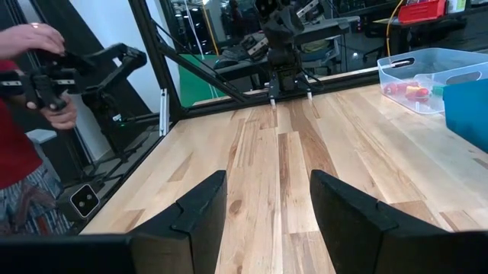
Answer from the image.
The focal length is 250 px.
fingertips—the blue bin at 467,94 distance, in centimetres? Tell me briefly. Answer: The gap from the gripper tips to the blue bin at 467,94 is around 39.5 centimetres.
